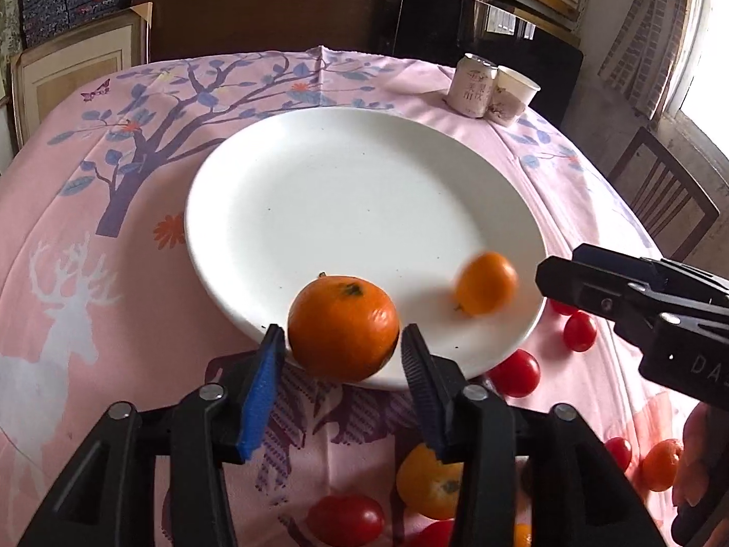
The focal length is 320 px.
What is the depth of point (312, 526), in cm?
9.8
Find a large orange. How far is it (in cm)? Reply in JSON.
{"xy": [342, 323], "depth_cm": 9.9}
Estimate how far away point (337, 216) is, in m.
0.230
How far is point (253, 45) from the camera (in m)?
0.886
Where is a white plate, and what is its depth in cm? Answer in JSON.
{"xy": [379, 198], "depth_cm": 25.0}
